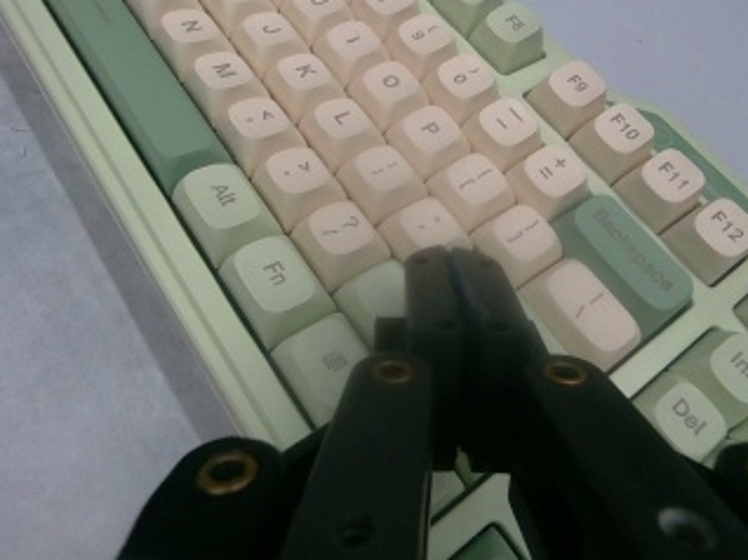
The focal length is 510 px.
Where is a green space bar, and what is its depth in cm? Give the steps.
Location: (163, 121)
Endpoints: (106, 100), (163, 62)
Span in the image = sqrt((163 - 106)^2 + (100 - 62)^2) = 69 px
Actual span ≈ 1.8 cm
Distance from the camera = focal length * actual span / span in the image = 510 * 1.8 / 69 = 13.3 cm
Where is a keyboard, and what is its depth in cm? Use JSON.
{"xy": [318, 132], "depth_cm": 13.2}
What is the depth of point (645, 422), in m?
0.062
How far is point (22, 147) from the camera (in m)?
0.145
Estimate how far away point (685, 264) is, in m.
0.134
